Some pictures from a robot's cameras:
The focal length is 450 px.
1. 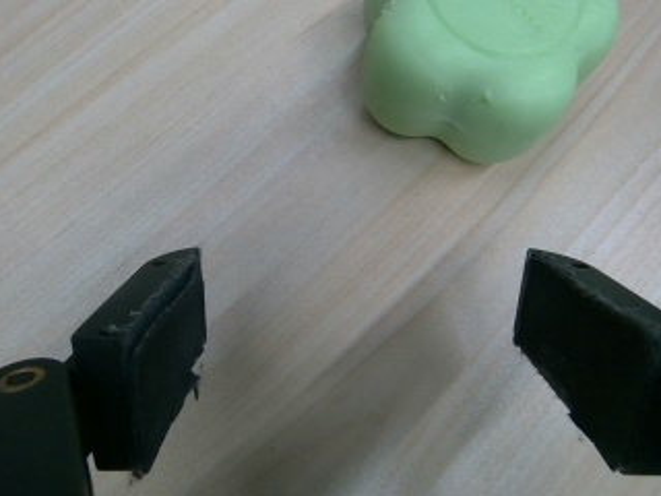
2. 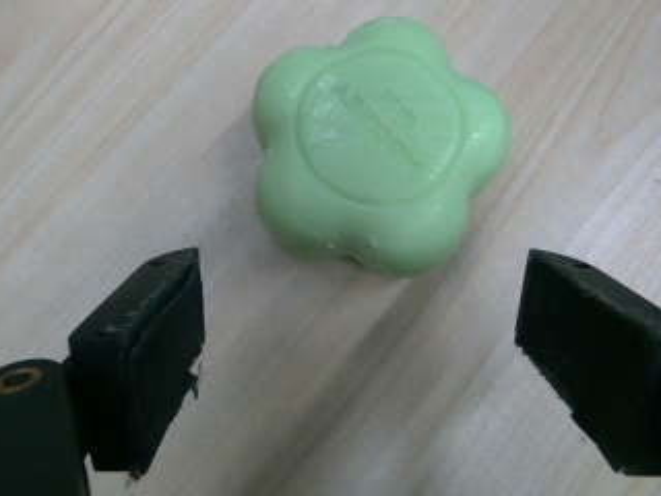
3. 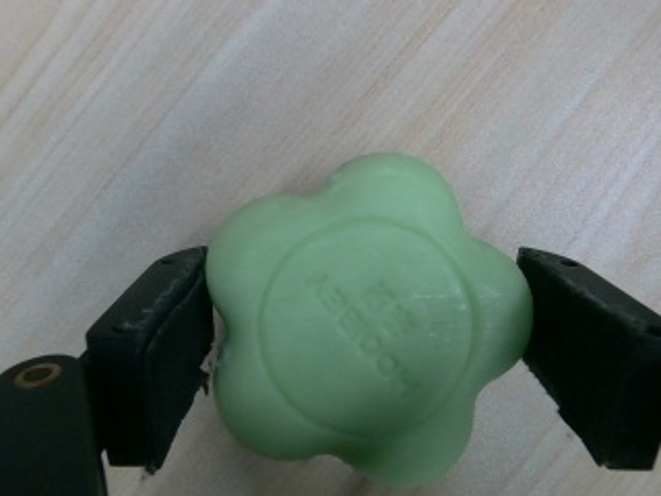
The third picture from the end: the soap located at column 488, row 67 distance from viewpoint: 10.3 cm
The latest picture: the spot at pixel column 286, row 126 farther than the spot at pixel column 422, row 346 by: 4.6 cm
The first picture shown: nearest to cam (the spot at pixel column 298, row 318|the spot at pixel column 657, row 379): the spot at pixel column 657, row 379
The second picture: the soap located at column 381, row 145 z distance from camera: 10.2 cm
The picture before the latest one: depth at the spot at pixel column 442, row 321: 13.2 cm
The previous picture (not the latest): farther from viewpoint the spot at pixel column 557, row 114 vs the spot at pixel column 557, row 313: the spot at pixel column 557, row 114
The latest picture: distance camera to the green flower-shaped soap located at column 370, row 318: 6.8 cm
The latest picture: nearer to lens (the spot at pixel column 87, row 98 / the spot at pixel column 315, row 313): the spot at pixel column 315, row 313
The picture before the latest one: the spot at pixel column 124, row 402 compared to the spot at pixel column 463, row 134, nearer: the spot at pixel column 124, row 402
